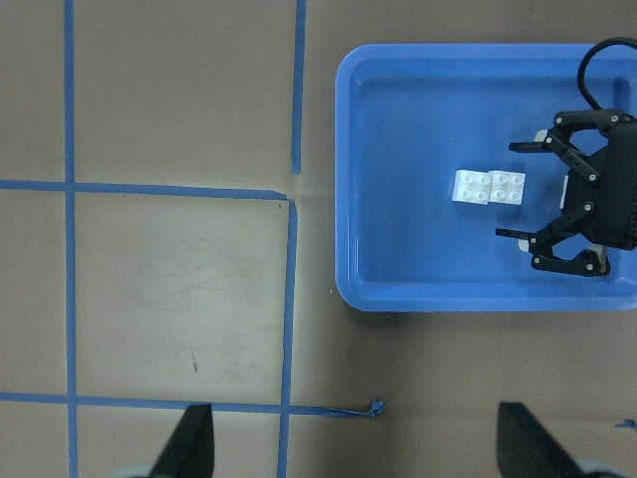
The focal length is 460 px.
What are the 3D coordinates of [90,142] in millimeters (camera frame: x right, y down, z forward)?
(-243, -103, 496)

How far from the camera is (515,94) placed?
0.481 metres

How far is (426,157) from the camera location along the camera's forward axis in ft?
1.611

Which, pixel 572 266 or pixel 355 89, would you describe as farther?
pixel 355 89

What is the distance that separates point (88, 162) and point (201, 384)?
272mm

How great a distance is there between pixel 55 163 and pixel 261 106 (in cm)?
22.9

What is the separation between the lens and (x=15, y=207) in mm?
505

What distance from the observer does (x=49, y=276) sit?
514 millimetres

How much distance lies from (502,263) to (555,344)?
111mm

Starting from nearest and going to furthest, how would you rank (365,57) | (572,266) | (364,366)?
(572,266) < (365,57) < (364,366)

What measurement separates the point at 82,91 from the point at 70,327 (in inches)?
10.14

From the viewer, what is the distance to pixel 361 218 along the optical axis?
1.637 ft

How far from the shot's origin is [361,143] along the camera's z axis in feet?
1.607

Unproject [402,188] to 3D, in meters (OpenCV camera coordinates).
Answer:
(0.090, -0.054, 0.495)

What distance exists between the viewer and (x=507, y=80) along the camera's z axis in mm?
479

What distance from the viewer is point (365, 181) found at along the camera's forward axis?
0.495m

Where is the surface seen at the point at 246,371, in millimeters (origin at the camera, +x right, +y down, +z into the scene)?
(-81, 148, 522)

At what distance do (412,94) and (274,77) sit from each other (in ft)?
0.478

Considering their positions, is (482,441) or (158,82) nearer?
(158,82)

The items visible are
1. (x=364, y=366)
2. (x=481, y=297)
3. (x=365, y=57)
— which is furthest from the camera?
(x=364, y=366)

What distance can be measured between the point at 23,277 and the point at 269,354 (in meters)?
0.284

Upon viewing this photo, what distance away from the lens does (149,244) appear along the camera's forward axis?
50.8cm

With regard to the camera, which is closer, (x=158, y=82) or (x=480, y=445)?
(x=158, y=82)
